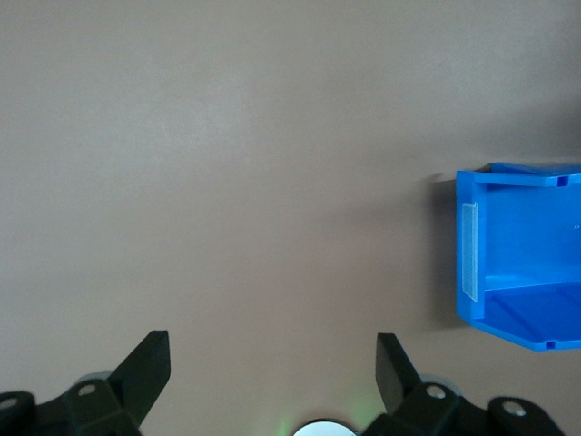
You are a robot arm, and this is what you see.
What is the distance between the camera and the surface at (173,191)? I need it in cm. 58.6 cm
Tell me if the surface at (201,391) is nearer to the camera than 40 cm. (yes/no) No
distance from camera to the surface at (506,222)? I need it in cm. 58.3 cm
How far from the camera would you say the surface at (323,183) is? I need it in cm. 57.6 cm
Work out how far the surface at (382,319) is from the camera's viewpoint. I need it in cm. 62.4 cm
Depth reading at the surface at (419,300)? I need it in cm. 61.4 cm
Camera-to-surface at (73,185) range? I need it in cm. 59.0 cm
